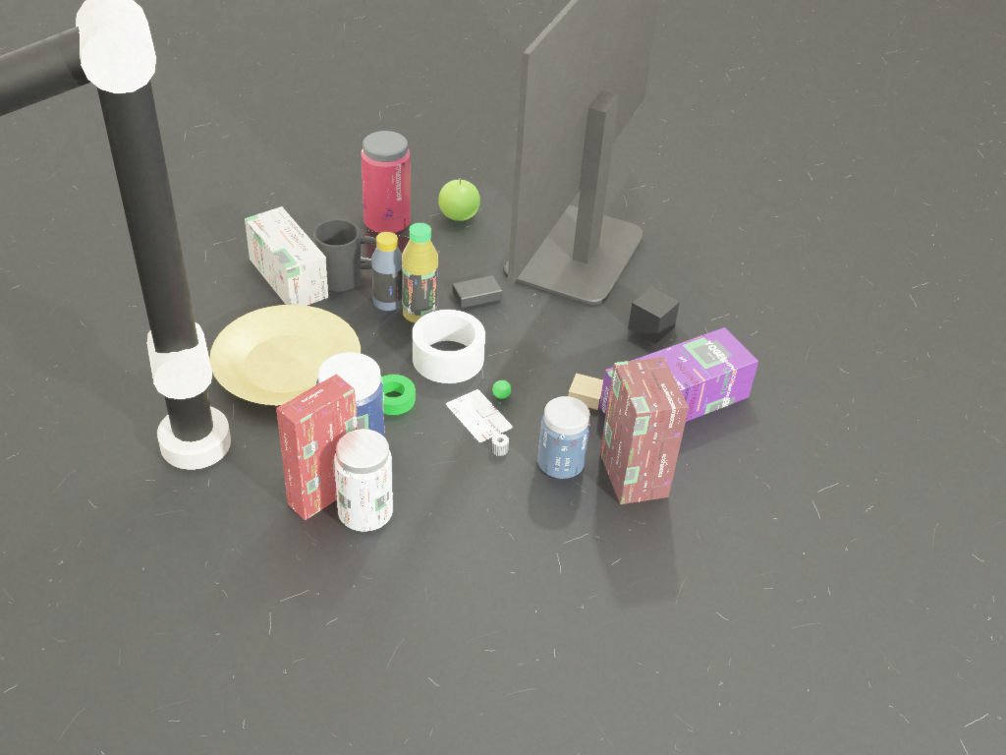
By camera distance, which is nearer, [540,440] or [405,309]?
[540,440]

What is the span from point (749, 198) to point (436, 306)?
623 millimetres

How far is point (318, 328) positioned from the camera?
5.537ft

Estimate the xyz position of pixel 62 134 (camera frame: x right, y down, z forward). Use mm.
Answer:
(-770, -425, 2039)

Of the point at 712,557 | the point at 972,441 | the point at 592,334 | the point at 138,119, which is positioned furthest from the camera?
the point at 592,334

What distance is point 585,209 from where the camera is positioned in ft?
5.796

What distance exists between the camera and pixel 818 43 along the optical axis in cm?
242.2

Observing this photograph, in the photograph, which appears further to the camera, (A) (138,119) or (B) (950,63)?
(B) (950,63)

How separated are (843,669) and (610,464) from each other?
1.240 feet

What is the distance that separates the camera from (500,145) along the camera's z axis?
81.96 inches

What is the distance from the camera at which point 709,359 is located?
1.592 m

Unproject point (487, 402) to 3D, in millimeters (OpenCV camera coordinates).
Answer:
(-21, 35, 1611)

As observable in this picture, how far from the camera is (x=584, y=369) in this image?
1.670 metres

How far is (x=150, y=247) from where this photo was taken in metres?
1.270

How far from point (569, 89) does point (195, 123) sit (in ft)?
2.765

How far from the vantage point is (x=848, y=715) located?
128.7 cm

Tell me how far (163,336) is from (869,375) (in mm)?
986
